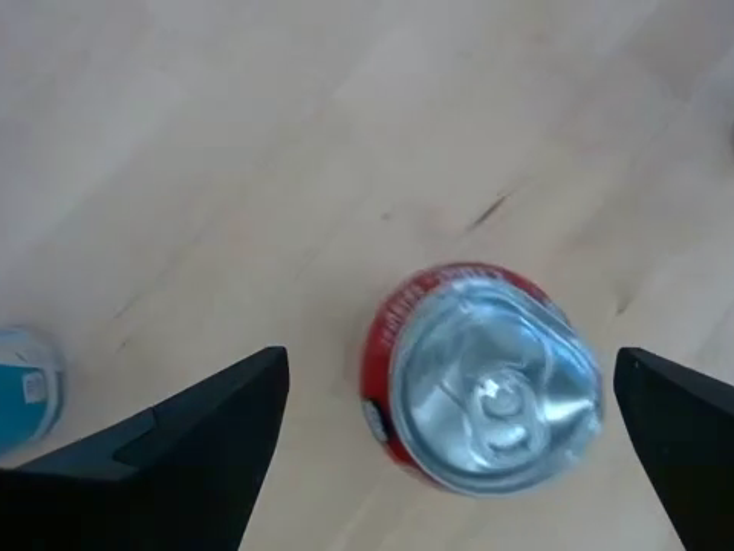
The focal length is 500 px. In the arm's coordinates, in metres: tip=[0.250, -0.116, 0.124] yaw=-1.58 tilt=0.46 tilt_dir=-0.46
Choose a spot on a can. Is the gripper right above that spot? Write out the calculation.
Can: at (482, 397)
Going straight down, the gripper lands at: (437, 362)
Offset right in the picture ≈ 0.011 m
Offset up in the picture ≈ -0.009 m
Picture right, in the arm's axes = (cos(yaw), sin(yaw)) = (cos(-1.58), sin(-1.58)) = (-0.009, -1.000)
Picture up, in the arm's axes = (-sin(yaw), cos(yaw)) = (1.000, -0.009)
Move = offset right * picture right + offset up * picture up = 0.011 * (-0.009, -1.000) + (-0.009) * (1.000, -0.009) = (-0.009, -0.011) m
Goal = tip + move = (0.250, -0.116) + (-0.009, -0.011) = (0.241, -0.127) m
Length of the move = sqrt((-0.009)^2 + (-0.011)^2) = 0.014 m
Lined up (within 0.02 m)? 0.014 < 0.02, so yes
